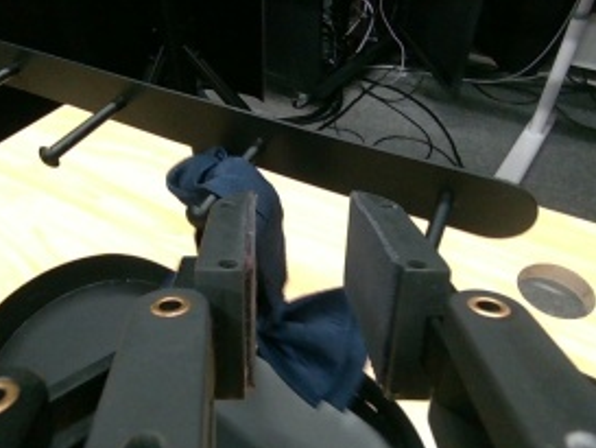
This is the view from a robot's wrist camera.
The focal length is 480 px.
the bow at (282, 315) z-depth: 21.1 centimetres
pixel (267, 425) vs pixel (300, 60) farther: Pixel (300, 60)
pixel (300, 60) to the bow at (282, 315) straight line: 152.9 centimetres
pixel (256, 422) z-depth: 27.7 centimetres
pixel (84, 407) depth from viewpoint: 6.2 centimetres
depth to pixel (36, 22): 96.9 centimetres
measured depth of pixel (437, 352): 7.7 centimetres
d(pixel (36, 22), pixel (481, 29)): 159.0 centimetres
